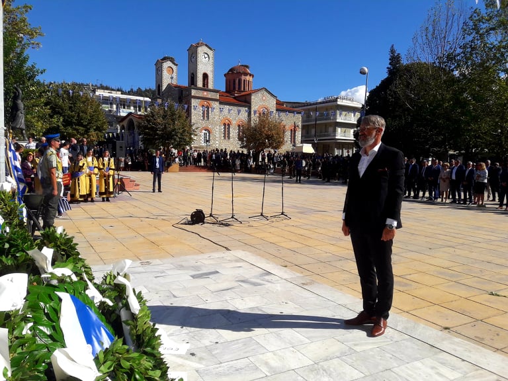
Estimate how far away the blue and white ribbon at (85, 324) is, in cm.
158.4
